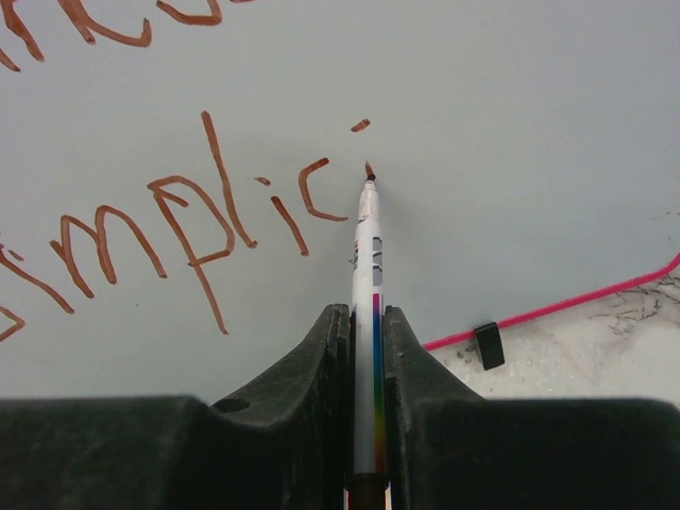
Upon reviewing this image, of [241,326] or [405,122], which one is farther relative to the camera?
[241,326]

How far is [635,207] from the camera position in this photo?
216 millimetres

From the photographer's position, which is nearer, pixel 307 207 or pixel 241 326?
pixel 307 207

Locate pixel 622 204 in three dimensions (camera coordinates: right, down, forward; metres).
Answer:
(0.140, -0.025, 0.216)

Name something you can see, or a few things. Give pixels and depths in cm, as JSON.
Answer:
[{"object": "pen", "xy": [366, 250], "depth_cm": 16.0}]

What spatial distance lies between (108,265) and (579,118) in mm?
218

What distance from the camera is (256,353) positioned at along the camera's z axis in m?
0.247

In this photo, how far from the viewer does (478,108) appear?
18.7cm

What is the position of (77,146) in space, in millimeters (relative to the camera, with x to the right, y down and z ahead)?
(-100, -42, 186)

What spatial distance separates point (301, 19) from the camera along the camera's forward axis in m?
0.166

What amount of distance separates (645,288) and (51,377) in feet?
1.112

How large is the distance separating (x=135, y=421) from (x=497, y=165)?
19.4 centimetres

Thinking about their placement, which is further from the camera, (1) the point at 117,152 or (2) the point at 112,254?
(2) the point at 112,254

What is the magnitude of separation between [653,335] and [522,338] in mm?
80

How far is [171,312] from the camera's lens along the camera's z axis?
0.230 m

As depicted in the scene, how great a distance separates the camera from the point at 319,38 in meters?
0.170

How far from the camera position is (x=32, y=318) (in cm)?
22.6

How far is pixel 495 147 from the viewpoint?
0.196 m
